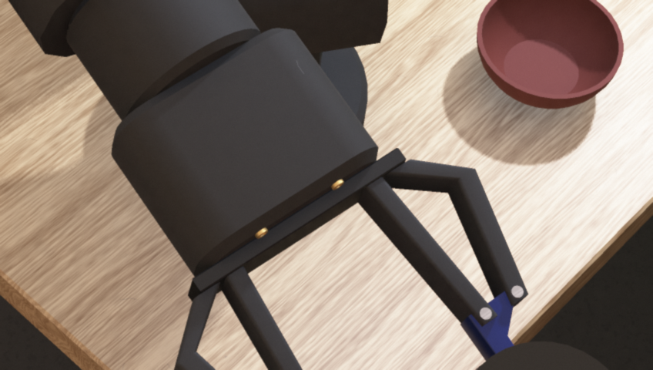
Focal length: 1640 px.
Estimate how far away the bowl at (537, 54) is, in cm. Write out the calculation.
Real size ≈ 8.6 cm
Edge pixels: (479, 54), (623, 54)
Size in the image = 623 - 479 = 144 px
Depth = focal length · real size / size in the image = 1640 · 8.6 / 144 = 97.9 cm
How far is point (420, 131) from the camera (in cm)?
97.4
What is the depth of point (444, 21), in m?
1.022
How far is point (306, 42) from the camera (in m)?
0.838
